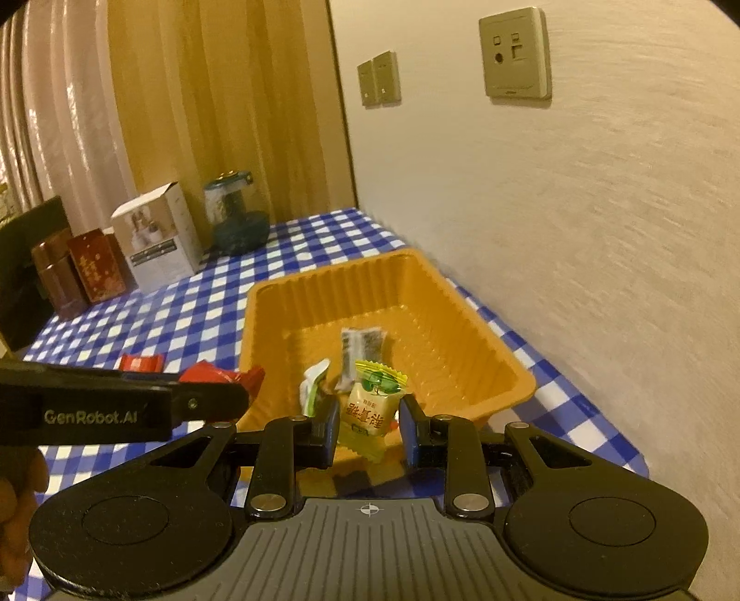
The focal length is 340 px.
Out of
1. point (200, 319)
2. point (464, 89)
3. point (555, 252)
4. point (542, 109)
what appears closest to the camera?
point (542, 109)

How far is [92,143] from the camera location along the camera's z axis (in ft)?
3.498

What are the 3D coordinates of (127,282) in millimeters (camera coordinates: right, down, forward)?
(-524, -80, 632)

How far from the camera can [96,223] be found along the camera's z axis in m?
1.252

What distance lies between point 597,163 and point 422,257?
237mm

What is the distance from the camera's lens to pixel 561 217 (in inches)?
9.87

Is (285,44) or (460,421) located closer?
(460,421)

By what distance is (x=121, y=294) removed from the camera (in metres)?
0.624

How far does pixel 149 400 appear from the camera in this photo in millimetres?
96

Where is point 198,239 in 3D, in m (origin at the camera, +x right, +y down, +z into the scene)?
(-0.381, -0.182, 0.713)

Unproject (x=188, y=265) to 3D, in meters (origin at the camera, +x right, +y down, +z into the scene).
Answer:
(-0.352, -0.105, 0.618)

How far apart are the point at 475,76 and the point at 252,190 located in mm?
482

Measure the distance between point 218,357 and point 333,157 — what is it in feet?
1.805

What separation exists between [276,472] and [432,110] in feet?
1.449

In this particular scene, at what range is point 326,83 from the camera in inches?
25.34

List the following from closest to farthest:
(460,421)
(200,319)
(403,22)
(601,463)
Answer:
(601,463)
(460,421)
(403,22)
(200,319)

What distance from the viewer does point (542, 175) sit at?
0.255m

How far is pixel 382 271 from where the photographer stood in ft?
1.385

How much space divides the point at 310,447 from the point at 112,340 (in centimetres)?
57.8

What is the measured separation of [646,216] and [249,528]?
0.861ft

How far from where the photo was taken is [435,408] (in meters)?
0.297

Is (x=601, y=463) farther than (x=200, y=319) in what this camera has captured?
No

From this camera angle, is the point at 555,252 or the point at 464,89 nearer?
the point at 555,252
